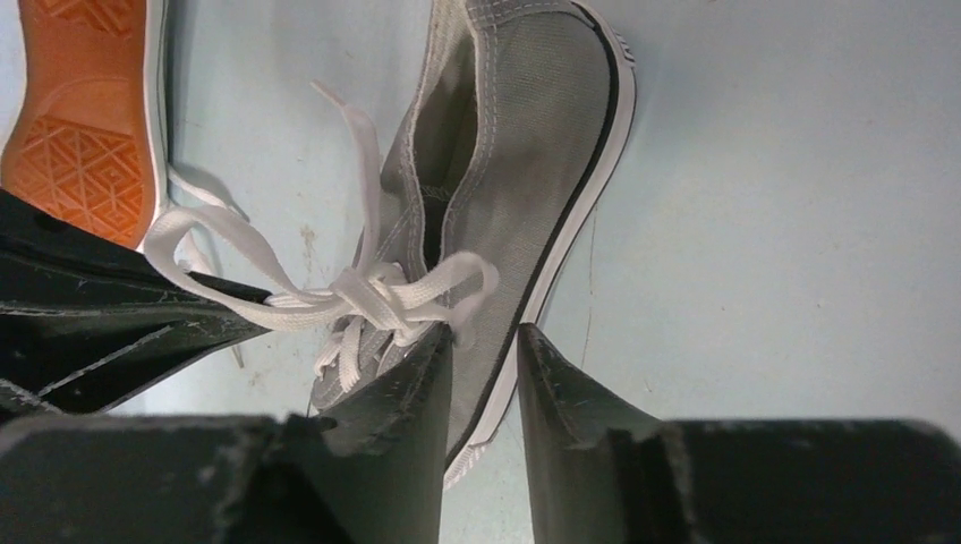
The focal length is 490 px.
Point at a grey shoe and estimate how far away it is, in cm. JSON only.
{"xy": [511, 138], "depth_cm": 15.6}
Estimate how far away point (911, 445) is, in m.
0.032
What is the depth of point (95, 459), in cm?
3.3
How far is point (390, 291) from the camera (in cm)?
15.2
